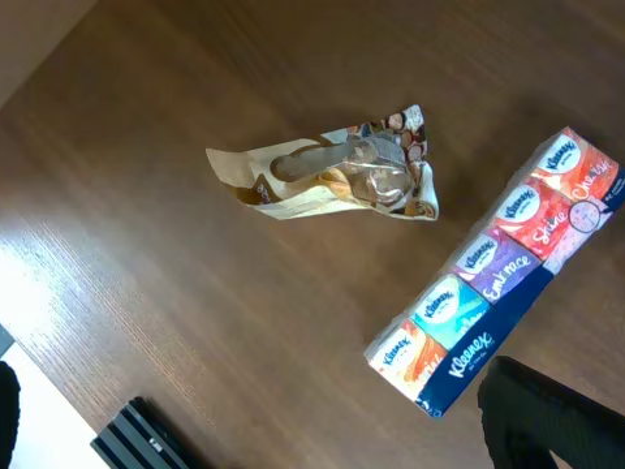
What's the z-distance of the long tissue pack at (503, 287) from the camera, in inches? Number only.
13.8
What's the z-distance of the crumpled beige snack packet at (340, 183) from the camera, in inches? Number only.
15.1
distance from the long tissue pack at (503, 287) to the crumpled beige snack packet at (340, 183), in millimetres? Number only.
162
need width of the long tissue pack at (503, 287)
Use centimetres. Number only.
7.0
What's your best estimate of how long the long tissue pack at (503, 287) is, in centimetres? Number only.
26.4
